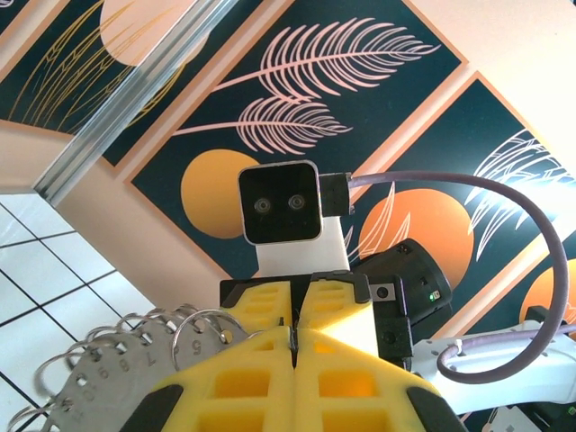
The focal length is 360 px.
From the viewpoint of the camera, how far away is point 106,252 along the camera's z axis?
711 millimetres

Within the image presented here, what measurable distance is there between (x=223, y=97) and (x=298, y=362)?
681mm

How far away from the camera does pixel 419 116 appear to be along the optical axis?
2.231ft

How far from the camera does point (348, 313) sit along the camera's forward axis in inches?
4.75

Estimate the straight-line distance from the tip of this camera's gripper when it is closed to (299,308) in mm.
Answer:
88

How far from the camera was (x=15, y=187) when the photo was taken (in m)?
0.617

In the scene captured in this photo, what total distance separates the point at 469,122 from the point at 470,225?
19.9 cm

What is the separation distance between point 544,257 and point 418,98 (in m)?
0.405

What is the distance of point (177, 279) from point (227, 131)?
0.310 metres

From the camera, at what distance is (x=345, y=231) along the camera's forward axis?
708 mm

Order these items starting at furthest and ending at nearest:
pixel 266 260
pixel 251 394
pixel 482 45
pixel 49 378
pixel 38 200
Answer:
pixel 482 45 → pixel 38 200 → pixel 49 378 → pixel 266 260 → pixel 251 394

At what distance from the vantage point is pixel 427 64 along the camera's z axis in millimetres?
669

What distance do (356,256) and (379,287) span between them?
532mm

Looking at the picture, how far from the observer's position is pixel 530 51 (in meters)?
0.660

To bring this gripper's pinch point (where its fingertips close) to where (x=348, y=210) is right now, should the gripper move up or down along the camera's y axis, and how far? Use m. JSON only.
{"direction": "up", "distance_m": 0.038}

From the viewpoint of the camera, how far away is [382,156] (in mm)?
691

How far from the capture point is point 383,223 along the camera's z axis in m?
0.705

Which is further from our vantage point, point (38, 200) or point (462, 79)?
point (462, 79)

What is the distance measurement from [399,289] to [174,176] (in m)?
0.602

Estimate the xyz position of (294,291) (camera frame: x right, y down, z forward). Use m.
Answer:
(0.004, 0.038, 0.183)

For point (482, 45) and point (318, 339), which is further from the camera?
point (482, 45)

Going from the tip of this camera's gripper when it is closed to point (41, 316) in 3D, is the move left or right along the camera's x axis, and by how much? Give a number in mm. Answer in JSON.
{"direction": "left", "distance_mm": 304}

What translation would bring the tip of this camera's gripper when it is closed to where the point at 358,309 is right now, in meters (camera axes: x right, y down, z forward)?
(0.024, -0.002, 0.030)

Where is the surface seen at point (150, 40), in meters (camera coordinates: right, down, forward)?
(-0.240, -0.314, 0.625)

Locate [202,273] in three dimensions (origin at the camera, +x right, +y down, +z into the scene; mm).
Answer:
(-168, 111, 719)

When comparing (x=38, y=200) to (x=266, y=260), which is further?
(x=38, y=200)

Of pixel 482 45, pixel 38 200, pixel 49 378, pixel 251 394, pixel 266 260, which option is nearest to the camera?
pixel 251 394
